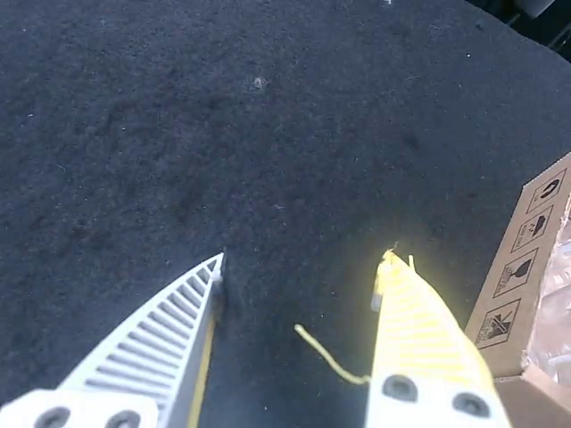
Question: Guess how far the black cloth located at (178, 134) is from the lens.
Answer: 22 cm.

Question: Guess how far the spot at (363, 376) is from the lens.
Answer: 18 cm.

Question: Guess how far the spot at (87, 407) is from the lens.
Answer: 7 cm.

